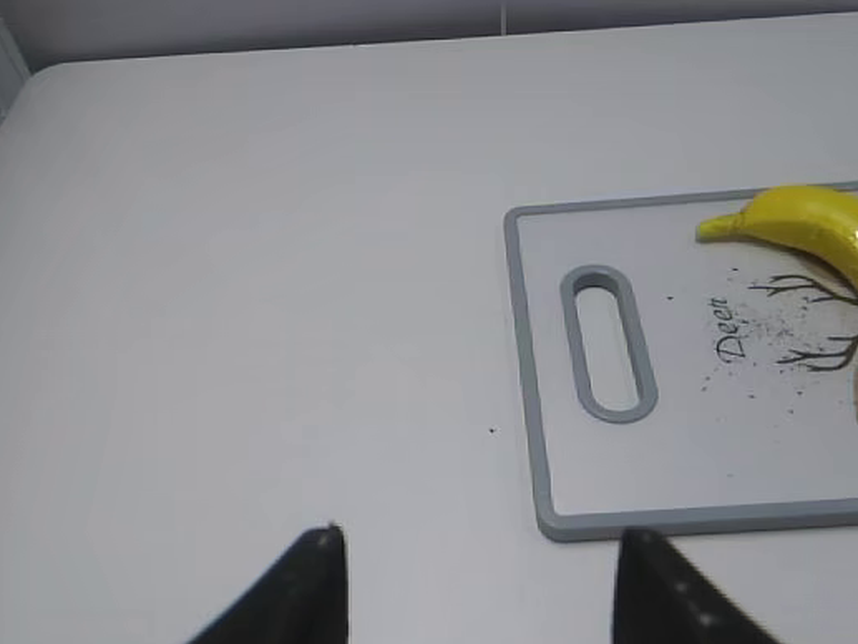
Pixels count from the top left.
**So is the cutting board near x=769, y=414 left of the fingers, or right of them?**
right

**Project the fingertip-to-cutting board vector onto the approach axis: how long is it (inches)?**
10.7 in

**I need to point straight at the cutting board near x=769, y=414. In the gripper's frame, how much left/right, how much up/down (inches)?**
5.7 in right; 3.4 in down

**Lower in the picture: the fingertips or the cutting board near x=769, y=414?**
the fingertips

